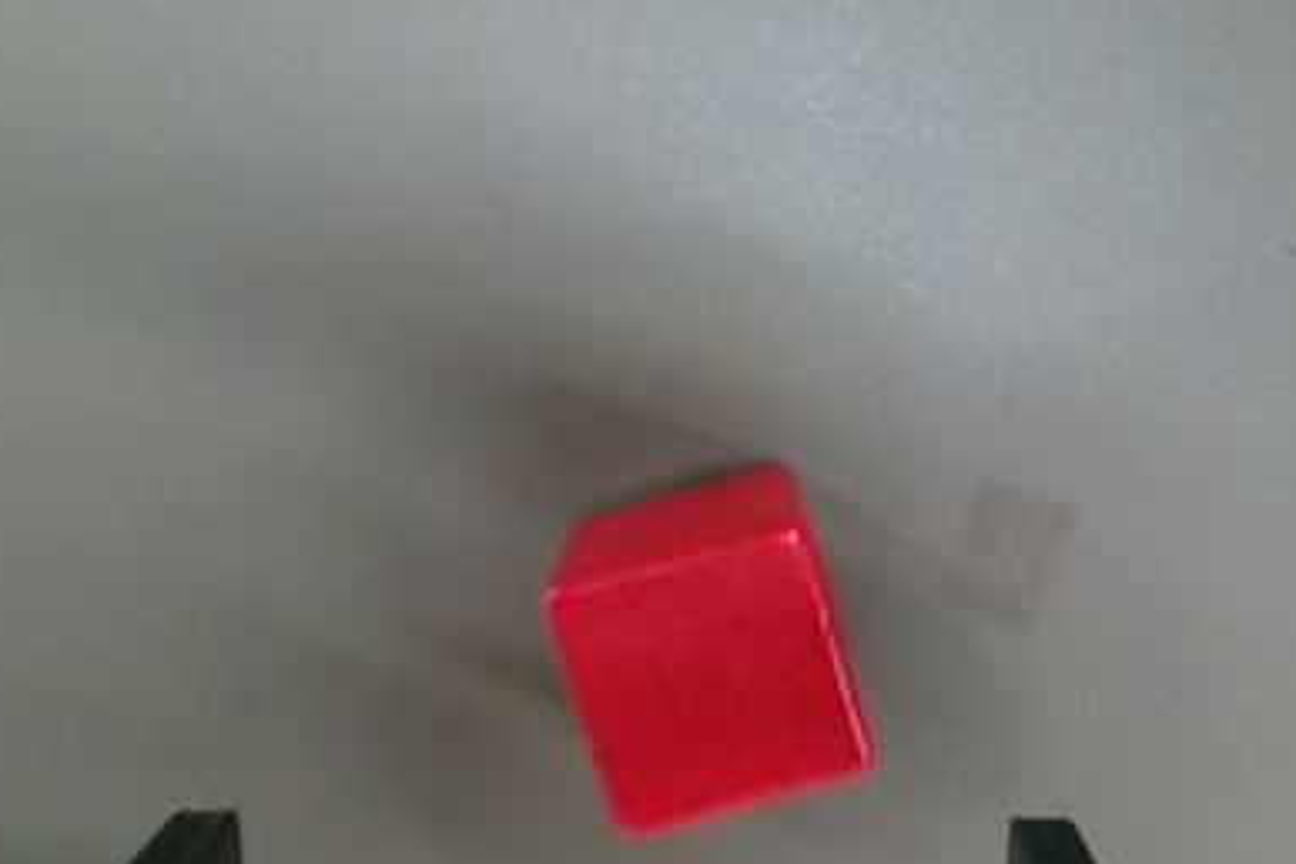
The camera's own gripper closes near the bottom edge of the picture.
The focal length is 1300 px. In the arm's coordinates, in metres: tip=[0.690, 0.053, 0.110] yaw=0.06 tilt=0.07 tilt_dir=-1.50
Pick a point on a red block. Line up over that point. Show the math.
Red block: pixel (688, 607)
Going straight down, the gripper lands at: (651, 653)
Error right in the image: about 0.006 m
Error up in the image: about 0.008 m
Image right, in the arm's axes = (cos(yaw), sin(yaw)) = (cos(0.06), sin(0.06)) = (0.998, 0.060)
Image up, in the arm's axes = (-sin(yaw), cos(yaw)) = (-0.060, 0.998)
Move = error right * image right + error up * image up = 0.006 * (0.998, 0.060) + 0.008 * (-0.060, 0.998) = (0.006, 0.008) m
Goal = tip + move = (0.690, 0.053) + (0.006, 0.008) = (0.696, 0.061) m
Length of the move = sqrt(0.006^2 + 0.008^2) = 0.010 m
Lined up already (within 0.02 m)? 0.010 < 0.02, so yes
